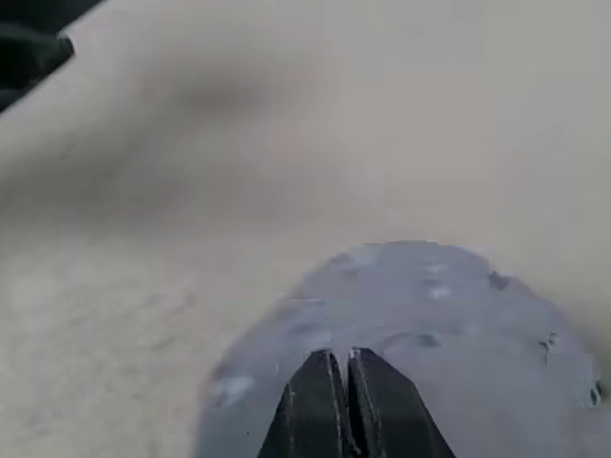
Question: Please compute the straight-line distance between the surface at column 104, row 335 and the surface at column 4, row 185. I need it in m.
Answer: 0.103 m

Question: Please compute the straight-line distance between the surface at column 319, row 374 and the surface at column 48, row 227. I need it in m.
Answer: 0.193 m

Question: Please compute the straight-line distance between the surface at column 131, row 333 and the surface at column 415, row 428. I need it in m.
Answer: 0.148 m

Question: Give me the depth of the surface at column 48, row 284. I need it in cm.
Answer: 23.2 cm

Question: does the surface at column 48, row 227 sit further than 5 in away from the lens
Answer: yes

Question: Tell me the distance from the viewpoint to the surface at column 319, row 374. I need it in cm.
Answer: 8.7 cm

